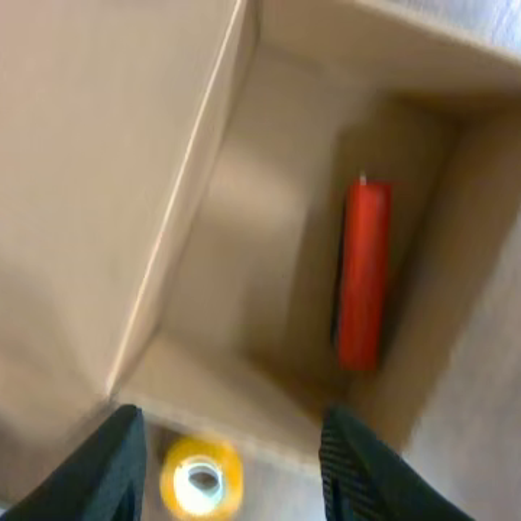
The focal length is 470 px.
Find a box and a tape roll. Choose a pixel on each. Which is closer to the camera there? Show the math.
Box: at (100, 267), depth ~ 19.9 cm
Tape roll: at (203, 468), depth ~ 30.6 cm
Compare the depths: 19.9 < 30.6
Answer: box
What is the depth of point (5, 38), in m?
0.197
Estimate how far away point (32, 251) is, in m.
0.205
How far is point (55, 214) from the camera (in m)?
0.201
